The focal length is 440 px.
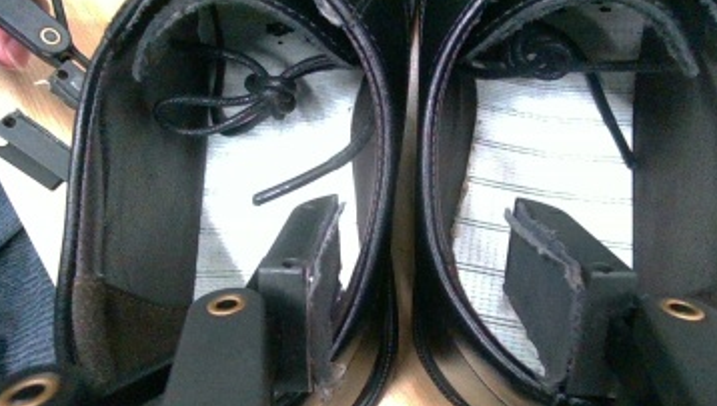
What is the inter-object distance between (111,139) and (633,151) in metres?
0.19

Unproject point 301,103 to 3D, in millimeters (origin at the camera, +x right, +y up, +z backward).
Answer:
(-25, 44, -196)

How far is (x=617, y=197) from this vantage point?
0.17 metres

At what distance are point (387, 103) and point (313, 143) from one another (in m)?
0.10

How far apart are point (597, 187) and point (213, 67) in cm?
16.6

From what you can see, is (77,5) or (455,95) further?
(77,5)

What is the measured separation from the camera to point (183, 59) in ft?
0.55

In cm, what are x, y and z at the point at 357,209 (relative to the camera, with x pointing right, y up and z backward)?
(0.0, -0.2, -17.6)

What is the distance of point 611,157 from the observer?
177 millimetres

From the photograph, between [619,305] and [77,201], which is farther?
[77,201]

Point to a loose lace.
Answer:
(259,99)

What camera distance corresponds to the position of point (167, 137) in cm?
16.2

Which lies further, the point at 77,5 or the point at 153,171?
the point at 77,5

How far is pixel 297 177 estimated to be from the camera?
0.602ft

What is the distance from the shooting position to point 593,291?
0.07m

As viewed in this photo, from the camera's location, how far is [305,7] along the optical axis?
0.13 metres

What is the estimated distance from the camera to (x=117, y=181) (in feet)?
0.45

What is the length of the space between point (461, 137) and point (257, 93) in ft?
0.27
